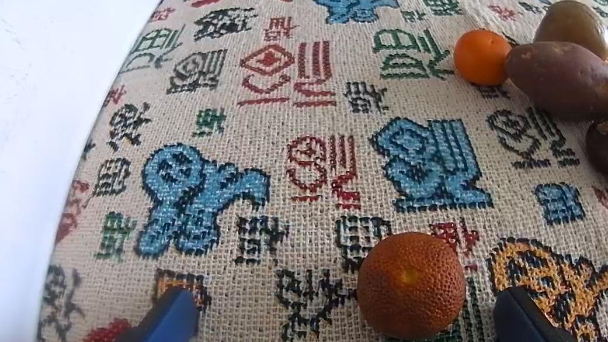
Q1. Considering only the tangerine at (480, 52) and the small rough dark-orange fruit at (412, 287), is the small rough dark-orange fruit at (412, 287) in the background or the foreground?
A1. the foreground

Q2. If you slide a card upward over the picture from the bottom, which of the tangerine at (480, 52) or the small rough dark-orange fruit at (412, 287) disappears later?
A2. the tangerine

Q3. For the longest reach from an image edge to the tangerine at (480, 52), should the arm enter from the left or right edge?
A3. left

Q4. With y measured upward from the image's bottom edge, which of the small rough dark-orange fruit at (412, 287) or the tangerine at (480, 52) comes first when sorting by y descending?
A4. the tangerine

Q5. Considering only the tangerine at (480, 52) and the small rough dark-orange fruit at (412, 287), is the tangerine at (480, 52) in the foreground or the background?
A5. the background

